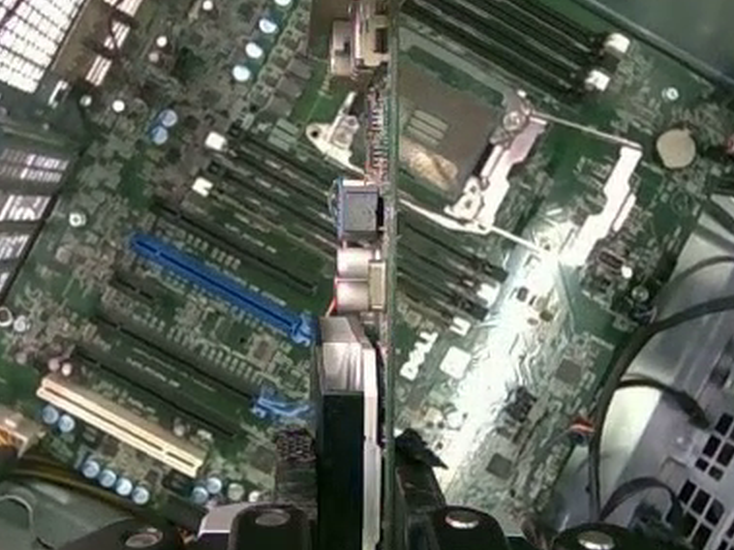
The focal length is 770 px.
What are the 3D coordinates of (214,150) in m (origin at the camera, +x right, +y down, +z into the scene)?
(-0.074, -0.060, 0.361)

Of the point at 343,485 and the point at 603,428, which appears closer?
the point at 343,485

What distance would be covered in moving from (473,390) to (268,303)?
11.0 cm

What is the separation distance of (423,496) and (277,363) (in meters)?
0.254

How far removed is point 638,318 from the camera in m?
0.378

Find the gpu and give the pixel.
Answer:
(359, 337)

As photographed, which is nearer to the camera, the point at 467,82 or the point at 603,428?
the point at 467,82

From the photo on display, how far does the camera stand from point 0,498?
12.89 inches

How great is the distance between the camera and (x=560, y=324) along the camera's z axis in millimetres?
388

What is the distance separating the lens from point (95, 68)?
0.342 metres

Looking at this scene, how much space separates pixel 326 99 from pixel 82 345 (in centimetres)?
17.0

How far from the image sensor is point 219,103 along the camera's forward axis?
363 mm

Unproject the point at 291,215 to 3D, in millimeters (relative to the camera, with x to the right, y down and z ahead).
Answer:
(-37, -29, 370)

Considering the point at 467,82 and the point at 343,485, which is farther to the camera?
the point at 467,82

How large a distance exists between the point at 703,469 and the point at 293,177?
253mm

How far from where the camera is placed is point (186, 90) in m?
0.360

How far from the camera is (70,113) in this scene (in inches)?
13.73

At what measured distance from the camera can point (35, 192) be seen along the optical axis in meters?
0.328
